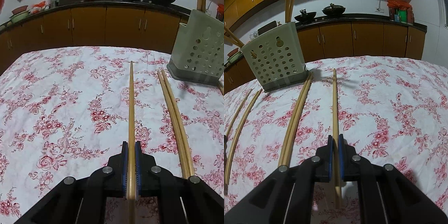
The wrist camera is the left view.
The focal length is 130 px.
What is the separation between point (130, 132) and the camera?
137 millimetres

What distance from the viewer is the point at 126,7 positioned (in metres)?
0.901

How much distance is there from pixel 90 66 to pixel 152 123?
0.164 meters

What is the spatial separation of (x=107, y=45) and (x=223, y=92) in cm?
131.7

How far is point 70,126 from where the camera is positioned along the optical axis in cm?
14.9

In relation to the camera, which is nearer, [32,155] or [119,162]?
[119,162]

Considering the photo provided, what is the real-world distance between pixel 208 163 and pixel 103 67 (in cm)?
23.5

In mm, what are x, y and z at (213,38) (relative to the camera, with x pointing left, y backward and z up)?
(-169, -134, 132)

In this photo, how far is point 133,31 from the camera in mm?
1108

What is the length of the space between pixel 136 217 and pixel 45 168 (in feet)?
0.341

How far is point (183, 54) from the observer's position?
0.179 metres

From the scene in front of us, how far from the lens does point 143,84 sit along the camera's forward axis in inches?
7.93

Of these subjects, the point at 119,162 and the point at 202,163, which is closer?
the point at 119,162

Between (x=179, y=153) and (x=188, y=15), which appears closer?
(x=179, y=153)

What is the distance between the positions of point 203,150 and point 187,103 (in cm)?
8.4

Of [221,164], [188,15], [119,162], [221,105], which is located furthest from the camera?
[188,15]

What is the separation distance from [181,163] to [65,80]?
0.218 metres

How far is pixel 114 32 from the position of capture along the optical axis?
113.9cm

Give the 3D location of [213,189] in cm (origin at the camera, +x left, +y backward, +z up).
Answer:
(-11.4, -8.7, -9.2)

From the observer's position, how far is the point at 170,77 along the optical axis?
0.724 feet

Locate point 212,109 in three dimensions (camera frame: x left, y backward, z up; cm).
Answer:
(-17.5, -16.8, 0.5)

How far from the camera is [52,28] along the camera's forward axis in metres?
1.101

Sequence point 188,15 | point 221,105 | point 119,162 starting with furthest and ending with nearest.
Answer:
point 188,15 > point 221,105 > point 119,162
